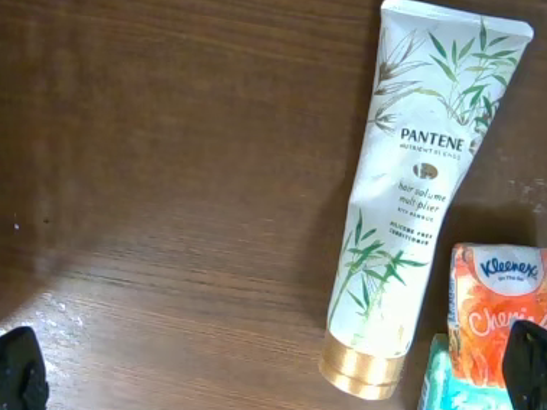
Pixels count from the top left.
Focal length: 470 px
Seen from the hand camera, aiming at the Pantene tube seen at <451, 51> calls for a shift up.
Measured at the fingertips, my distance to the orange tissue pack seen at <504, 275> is twenty centimetres.
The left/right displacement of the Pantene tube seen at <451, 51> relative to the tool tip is nine centimetres to the right.
